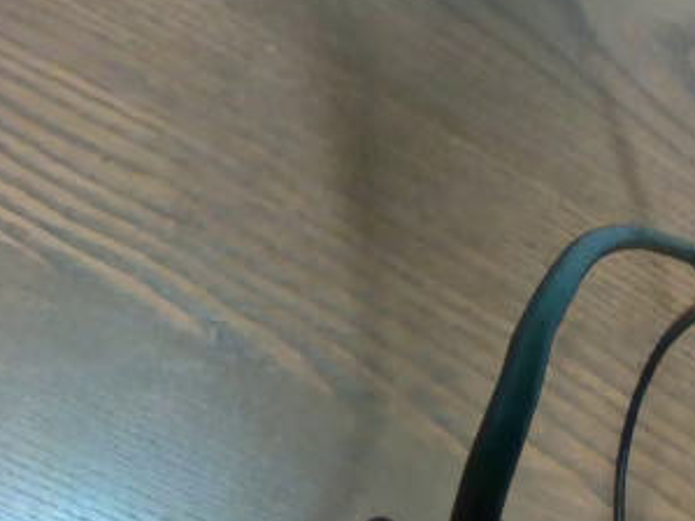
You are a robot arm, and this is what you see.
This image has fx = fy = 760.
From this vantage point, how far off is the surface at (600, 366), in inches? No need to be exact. 15
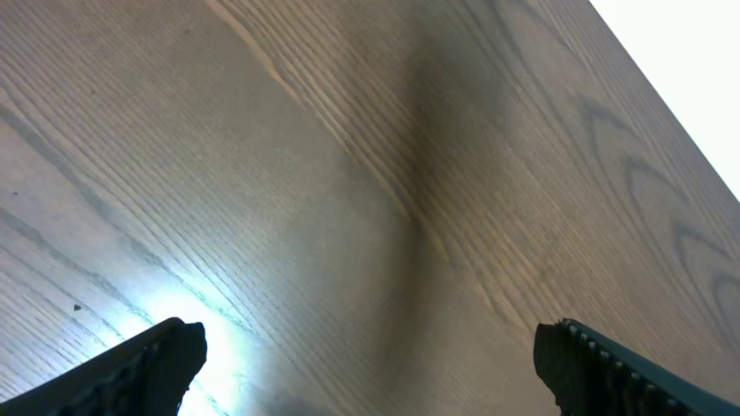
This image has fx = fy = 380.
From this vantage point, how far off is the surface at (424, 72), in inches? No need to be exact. 16
